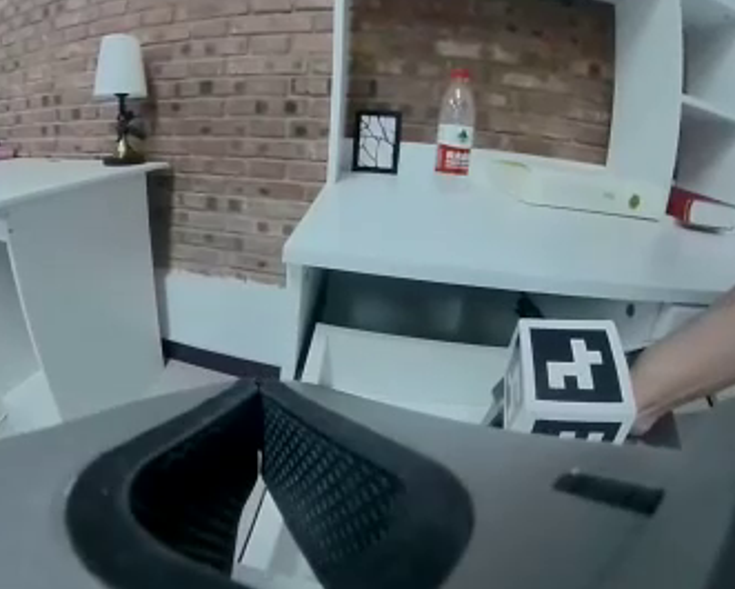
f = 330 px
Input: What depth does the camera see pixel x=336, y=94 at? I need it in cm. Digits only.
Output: 52.6
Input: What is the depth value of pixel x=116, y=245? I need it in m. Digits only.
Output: 0.703
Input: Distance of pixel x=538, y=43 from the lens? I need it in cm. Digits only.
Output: 73.9
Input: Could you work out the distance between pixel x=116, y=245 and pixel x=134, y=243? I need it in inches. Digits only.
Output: 3.1
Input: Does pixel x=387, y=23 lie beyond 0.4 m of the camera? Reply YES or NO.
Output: YES
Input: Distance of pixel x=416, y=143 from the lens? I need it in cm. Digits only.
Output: 79.3
